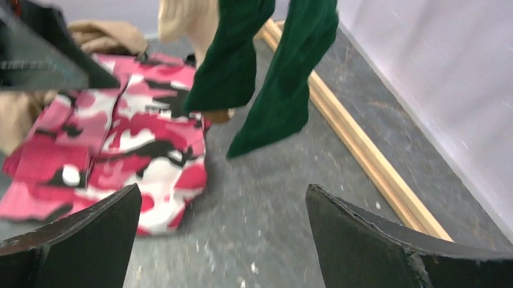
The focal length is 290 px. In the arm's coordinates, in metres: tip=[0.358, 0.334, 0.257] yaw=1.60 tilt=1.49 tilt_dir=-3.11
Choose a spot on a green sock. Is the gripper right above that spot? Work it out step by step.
Green sock: at (278, 116)
Where the gripper would land: (213, 285)
Gap right in the picture ≈ 0.042 m
Gap up in the picture ≈ 0.077 m
Picture right, in the arm's axes = (cos(yaw), sin(yaw)) = (cos(1.60), sin(1.60)) = (-0.029, 1.000)
Picture up, in the arm's axes = (-sin(yaw), cos(yaw)) = (-1.000, -0.029)
Move = gap right × picture right + gap up × picture up = 0.042 × (-0.029, 1.000) + 0.077 × (-1.000, -0.029) = (-0.078, 0.040) m
New position = tip + move = (0.358, 0.334) + (-0.078, 0.040) = (0.280, 0.374) m
Distance to move = √((-0.078)² + 0.040²) = 0.088 m
Lined up (within 0.02 m)? 0.088 ≥ 0.02, so no
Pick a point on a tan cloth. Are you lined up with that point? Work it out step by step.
Tan cloth: at (0, 114)
Where the gripper would land: (213, 285)
Gap right in the picture ≈ -0.328 m
Gap up in the picture ≈ 0.227 m
Picture right, in the arm's axes = (cos(yaw), sin(yaw)) = (cos(1.60), sin(1.60)) = (-0.029, 1.000)
Picture up, in the arm's axes = (-sin(yaw), cos(yaw)) = (-1.000, -0.029)
Move = gap right × picture right + gap up × picture up = -0.328 × (-0.029, 1.000) + 0.227 × (-1.000, -0.029) = (-0.217, -0.335) m
New position = tip + move = (0.358, 0.334) + (-0.217, -0.335) = (0.141, -0.001) m
Distance to move = √((-0.217)² + (-0.335)²) = 0.399 m
Lined up (within 0.02 m)? 0.399 ≥ 0.02, so no
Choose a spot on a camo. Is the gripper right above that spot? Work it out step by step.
Camo: at (115, 138)
Where the gripper would land: (213, 285)
Gap right in the picture ≈ -0.149 m
Gap up in the picture ≈ 0.191 m
Picture right, in the arm's axes = (cos(yaw), sin(yaw)) = (cos(1.60), sin(1.60)) = (-0.029, 1.000)
Picture up, in the arm's axes = (-sin(yaw), cos(yaw)) = (-1.000, -0.029)
Move = gap right × picture right + gap up × picture up = -0.149 × (-0.029, 1.000) + 0.191 × (-1.000, -0.029) = (-0.187, -0.155) m
New position = tip + move = (0.358, 0.334) + (-0.187, -0.155) = (0.171, 0.179) m
Distance to move = √((-0.187)² + (-0.155)²) = 0.243 m
Lined up (within 0.02 m)? 0.243 ≥ 0.02, so no
